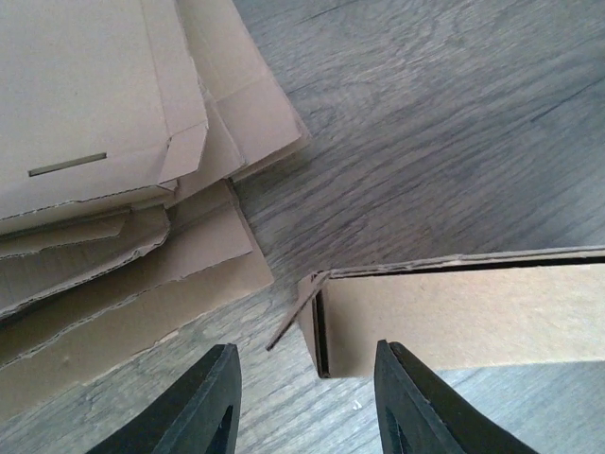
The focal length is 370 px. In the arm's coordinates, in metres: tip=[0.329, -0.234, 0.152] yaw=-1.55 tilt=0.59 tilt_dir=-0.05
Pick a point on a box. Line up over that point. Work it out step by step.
Box: at (511, 307)
Where the gripper would land: (306, 354)
Error right in the picture ~ 0.061 m
Error up in the picture ~ 0.014 m
Picture right, in the arm's axes = (cos(yaw), sin(yaw)) = (cos(-1.55), sin(-1.55)) = (0.021, -1.000)
Picture up, in the arm's axes = (-sin(yaw), cos(yaw)) = (1.000, 0.021)
Move = error right * picture right + error up * picture up = 0.061 * (0.021, -1.000) + 0.014 * (1.000, 0.021) = (0.015, -0.061) m
Goal = tip + move = (0.329, -0.234) + (0.015, -0.061) = (0.344, -0.295) m
Length of the move = sqrt(0.015**2 + (-0.061)**2) = 0.063 m
Lined up already (within 0.02 m)? 0.063 >= 0.02, so no
